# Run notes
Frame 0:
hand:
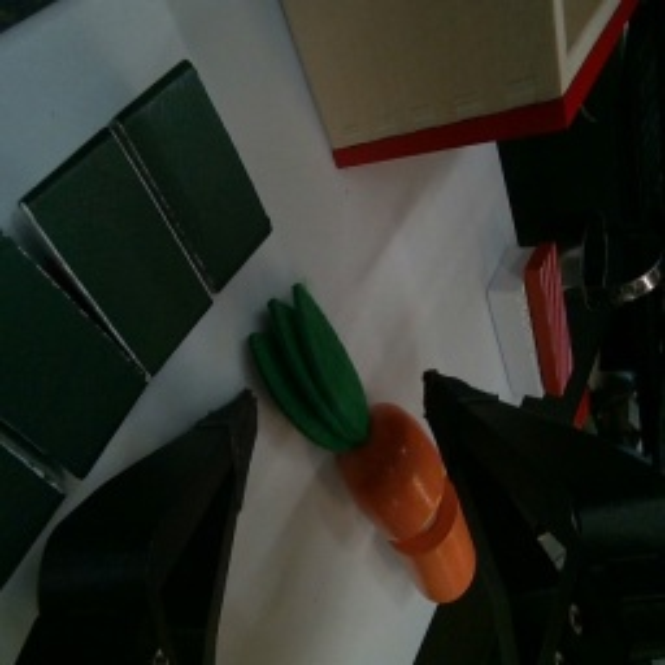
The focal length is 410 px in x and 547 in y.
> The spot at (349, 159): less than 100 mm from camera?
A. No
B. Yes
A
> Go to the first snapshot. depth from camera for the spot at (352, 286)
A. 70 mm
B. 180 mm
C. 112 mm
B
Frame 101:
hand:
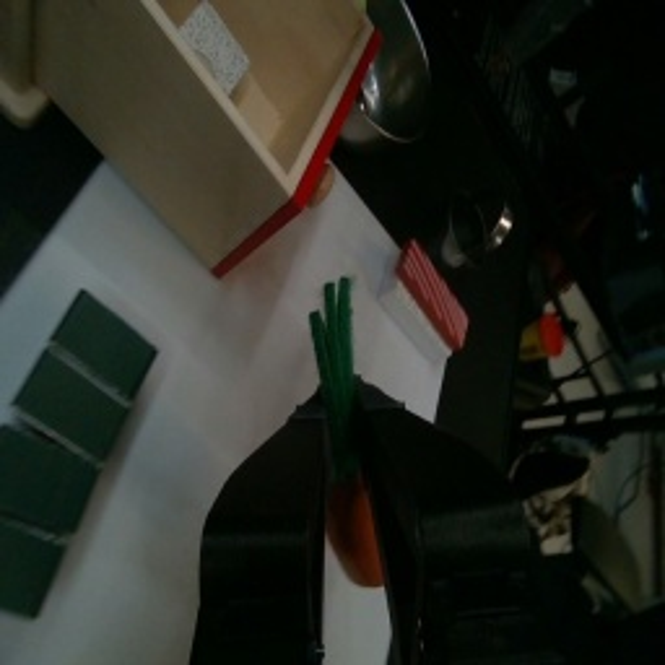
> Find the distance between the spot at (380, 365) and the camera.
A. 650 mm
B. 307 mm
B
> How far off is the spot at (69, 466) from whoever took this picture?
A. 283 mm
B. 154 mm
B
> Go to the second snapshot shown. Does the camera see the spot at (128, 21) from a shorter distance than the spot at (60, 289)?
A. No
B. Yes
B
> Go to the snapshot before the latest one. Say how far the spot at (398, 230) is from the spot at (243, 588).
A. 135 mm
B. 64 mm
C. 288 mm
A
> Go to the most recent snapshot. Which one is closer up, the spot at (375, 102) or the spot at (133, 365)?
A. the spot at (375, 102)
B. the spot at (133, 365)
B
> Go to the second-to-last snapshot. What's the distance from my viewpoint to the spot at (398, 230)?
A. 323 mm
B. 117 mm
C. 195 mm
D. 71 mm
C
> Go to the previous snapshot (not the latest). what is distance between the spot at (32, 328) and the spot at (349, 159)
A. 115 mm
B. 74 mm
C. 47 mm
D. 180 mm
A
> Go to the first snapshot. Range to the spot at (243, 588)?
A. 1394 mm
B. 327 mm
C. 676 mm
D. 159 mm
D
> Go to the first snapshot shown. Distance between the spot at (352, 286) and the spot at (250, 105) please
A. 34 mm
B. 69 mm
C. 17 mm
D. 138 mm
B
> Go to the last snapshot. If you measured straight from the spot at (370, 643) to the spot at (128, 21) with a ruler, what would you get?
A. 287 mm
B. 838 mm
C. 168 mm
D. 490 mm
A
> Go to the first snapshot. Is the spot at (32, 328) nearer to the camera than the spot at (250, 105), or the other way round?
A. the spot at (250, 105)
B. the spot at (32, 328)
B
